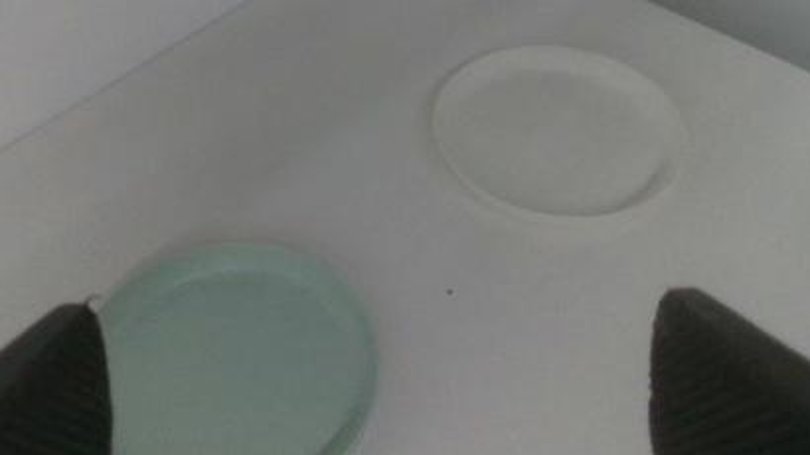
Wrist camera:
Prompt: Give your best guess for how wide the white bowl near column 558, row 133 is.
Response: 18.7 cm.

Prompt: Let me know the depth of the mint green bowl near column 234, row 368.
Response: 58.2 cm.

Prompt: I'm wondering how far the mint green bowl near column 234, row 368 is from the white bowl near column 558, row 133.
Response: 30.4 cm.

